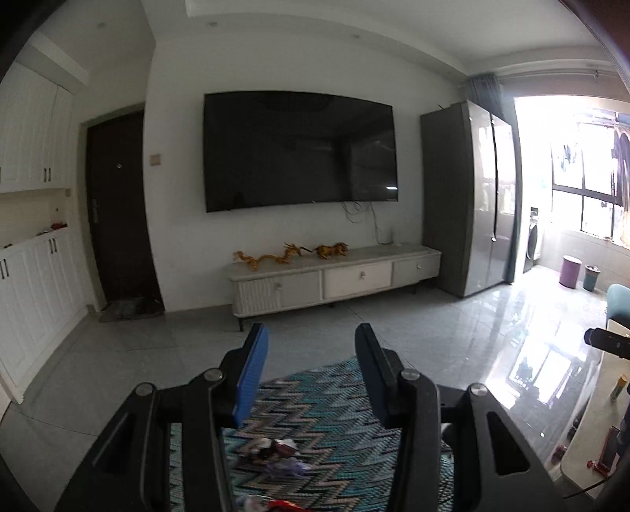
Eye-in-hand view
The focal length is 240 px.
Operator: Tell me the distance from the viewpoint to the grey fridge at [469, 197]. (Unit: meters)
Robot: Roughly 1.595 m from the viewpoint.
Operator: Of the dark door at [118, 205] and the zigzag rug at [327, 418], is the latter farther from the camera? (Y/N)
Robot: N
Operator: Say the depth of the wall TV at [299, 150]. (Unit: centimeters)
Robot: It's about 156.2 cm away.
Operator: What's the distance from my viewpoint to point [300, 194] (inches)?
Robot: The camera is 65.5 in from point [300, 194].
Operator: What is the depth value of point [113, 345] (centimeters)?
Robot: About 119.6 cm.
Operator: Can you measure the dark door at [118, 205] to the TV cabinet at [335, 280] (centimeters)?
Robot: Approximately 189.7 cm.
